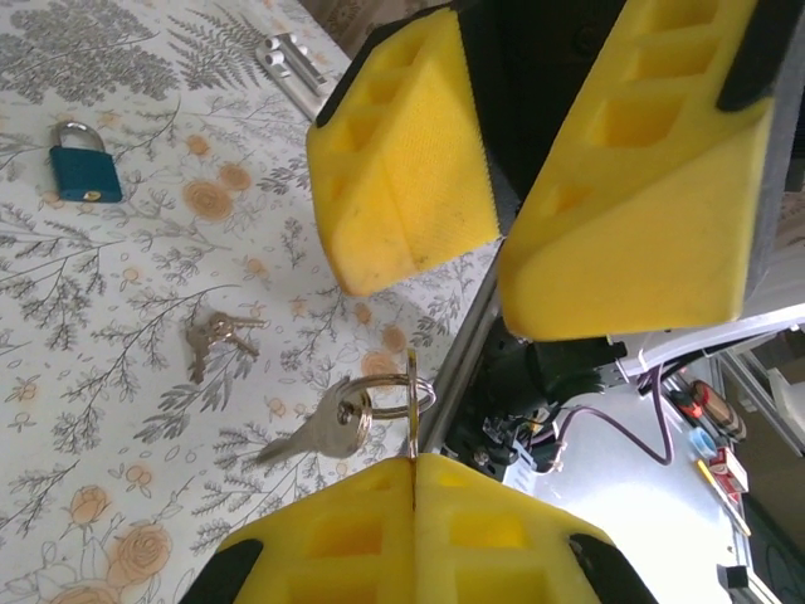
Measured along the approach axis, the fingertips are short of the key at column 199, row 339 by 22.6 cm.
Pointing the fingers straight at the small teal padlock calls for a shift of 21.9 cm left and 0.8 cm up.
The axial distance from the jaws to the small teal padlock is 26.2 cm.
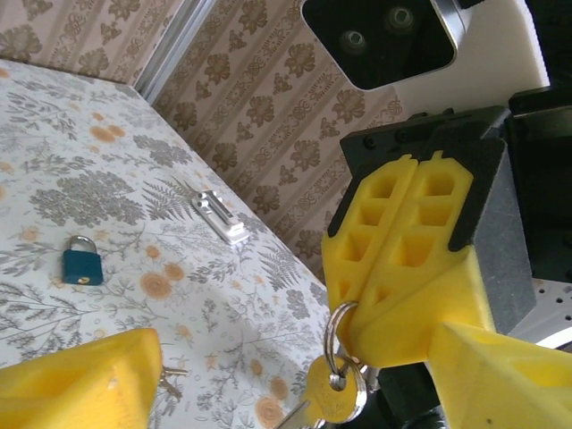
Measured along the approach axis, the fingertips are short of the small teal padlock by 23.1 cm.
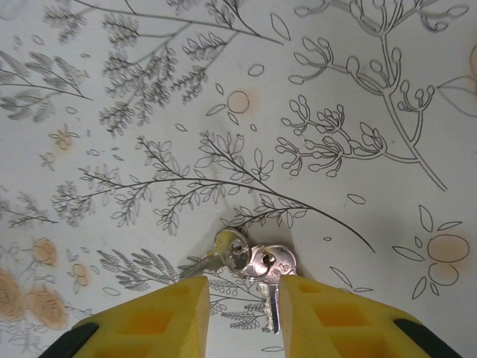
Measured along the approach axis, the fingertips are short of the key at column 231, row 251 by 3.2 cm.
